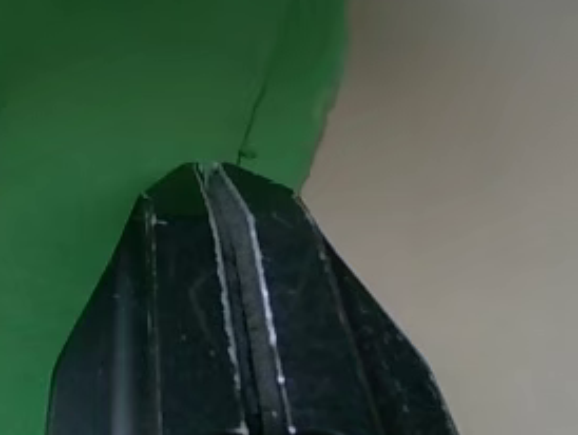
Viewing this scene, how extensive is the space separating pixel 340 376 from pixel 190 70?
5.9cm

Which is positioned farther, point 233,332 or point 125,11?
point 125,11

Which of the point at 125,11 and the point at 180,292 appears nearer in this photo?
the point at 180,292

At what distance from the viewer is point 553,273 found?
4.77 inches

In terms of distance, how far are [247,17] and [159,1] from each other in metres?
0.014

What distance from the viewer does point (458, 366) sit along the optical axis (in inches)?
4.31

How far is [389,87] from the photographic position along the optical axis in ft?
0.412

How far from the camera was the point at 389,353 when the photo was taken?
0.226 feet

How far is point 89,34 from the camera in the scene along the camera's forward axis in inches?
4.18

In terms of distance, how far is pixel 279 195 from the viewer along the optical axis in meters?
0.083

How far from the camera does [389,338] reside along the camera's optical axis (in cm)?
7.0

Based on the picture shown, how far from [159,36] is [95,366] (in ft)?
0.192

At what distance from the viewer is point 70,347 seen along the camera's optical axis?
0.070 m

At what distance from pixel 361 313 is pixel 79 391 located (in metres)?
0.024

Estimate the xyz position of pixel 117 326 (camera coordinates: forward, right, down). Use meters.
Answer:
(0.068, -0.014, 0.009)

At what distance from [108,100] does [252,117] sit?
20mm

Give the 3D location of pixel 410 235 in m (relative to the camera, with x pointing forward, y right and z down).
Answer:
(0.115, 0.016, 0.002)

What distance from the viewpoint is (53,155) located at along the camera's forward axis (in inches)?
3.85

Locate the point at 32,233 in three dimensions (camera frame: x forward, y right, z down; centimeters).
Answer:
(9.2, -2.9, 0.2)

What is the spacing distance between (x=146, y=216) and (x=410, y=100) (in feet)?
0.193
